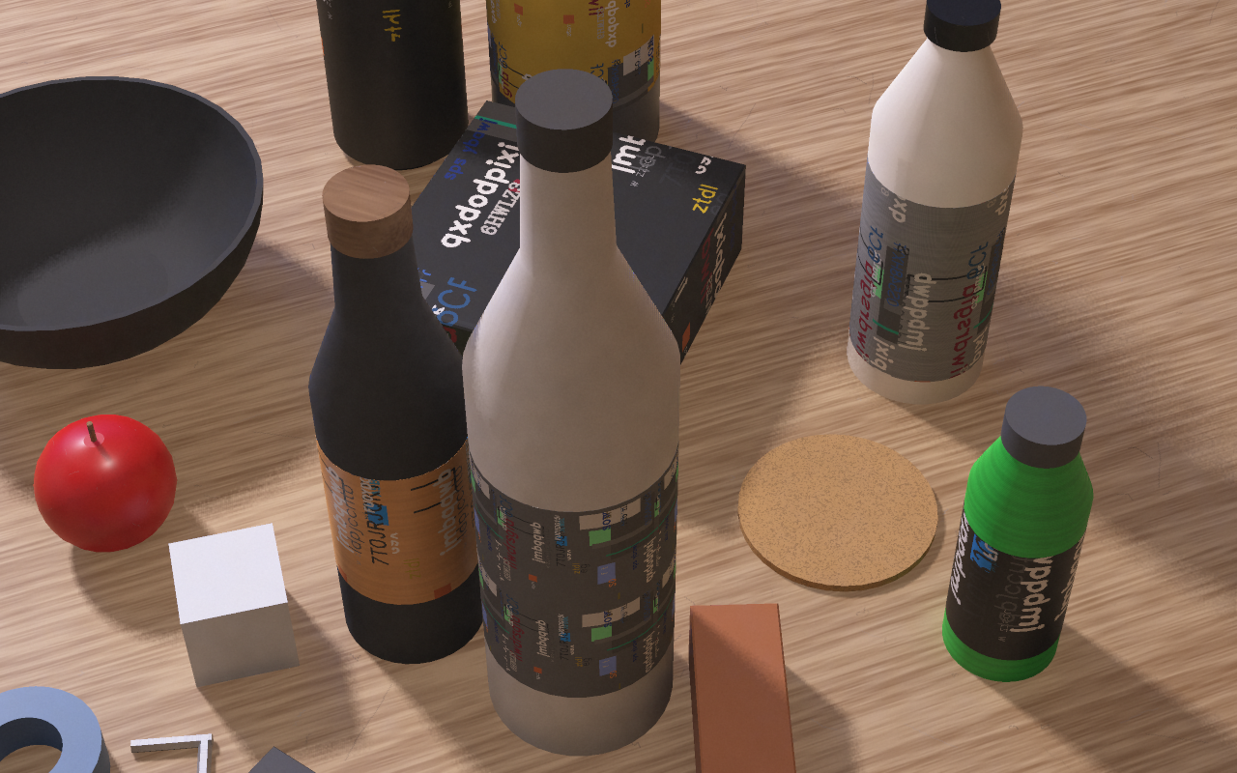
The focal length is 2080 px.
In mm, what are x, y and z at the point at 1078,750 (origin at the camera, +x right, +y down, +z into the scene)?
(184, 145, 832)

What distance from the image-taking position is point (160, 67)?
114.2 centimetres

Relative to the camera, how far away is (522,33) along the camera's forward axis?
3.340 ft

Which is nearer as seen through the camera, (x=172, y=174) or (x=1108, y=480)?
(x=1108, y=480)

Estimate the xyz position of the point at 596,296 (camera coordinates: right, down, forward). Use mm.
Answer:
(-7, -29, 679)

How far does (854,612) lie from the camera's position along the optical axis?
2.888 ft

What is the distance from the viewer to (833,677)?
0.857m

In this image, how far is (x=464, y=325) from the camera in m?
0.921

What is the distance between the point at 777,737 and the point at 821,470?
0.171 m

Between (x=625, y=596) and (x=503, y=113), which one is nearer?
(x=625, y=596)

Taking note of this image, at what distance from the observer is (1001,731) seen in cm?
83.8

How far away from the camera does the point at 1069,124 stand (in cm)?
110.5

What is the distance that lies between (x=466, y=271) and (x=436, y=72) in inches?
5.58

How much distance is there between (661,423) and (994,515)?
154 mm

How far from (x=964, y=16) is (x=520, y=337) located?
261 millimetres

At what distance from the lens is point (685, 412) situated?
96.1 centimetres

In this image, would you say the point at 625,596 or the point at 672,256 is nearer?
the point at 625,596

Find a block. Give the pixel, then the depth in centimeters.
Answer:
(233, 605), 83.0 centimeters
